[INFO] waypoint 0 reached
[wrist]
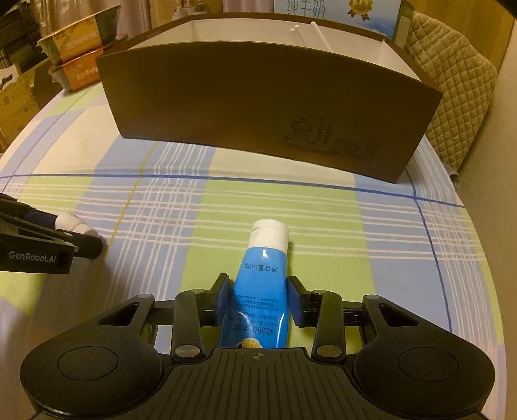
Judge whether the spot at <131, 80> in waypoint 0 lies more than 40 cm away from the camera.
No.
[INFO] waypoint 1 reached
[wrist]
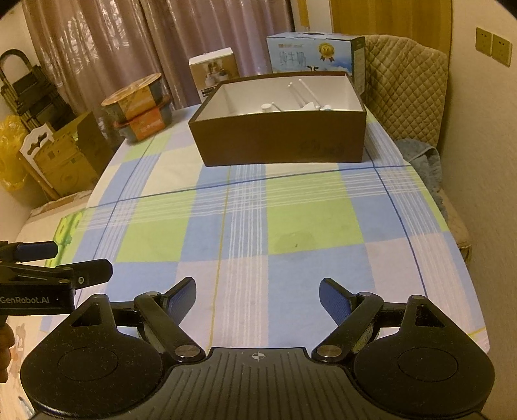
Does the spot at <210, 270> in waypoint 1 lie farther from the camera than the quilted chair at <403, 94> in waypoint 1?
No.
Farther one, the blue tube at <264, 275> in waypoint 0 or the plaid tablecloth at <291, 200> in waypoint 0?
plaid tablecloth
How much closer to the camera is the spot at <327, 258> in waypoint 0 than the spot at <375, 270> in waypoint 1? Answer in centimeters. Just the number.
12.8
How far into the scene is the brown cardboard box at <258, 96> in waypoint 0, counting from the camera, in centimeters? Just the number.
19.1
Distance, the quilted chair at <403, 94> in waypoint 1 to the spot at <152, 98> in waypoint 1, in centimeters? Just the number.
83.5
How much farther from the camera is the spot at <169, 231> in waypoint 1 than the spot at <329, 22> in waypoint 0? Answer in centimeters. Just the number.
15.7
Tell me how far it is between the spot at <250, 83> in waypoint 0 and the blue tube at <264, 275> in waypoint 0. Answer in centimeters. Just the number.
15.6
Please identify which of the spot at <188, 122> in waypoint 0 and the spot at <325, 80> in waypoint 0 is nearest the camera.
spot at <325, 80> in waypoint 0
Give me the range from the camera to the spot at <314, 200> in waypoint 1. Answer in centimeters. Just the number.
41.6
